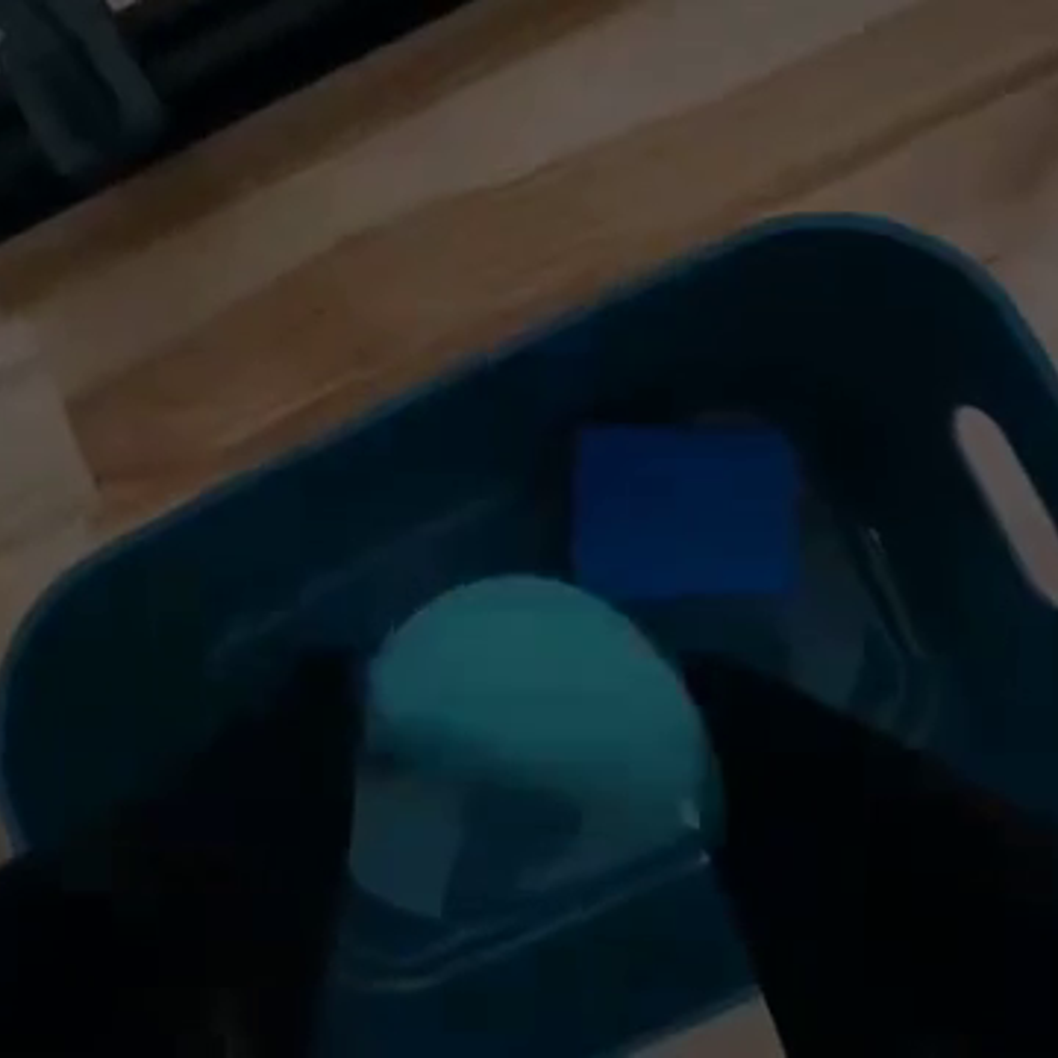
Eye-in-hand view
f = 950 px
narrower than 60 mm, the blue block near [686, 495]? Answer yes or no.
yes
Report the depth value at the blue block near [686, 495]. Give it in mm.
Roughly 163 mm.
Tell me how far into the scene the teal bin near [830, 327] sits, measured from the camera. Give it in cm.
Close to 14.9 cm.
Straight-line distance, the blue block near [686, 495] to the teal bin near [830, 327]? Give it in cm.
approx 3.5 cm
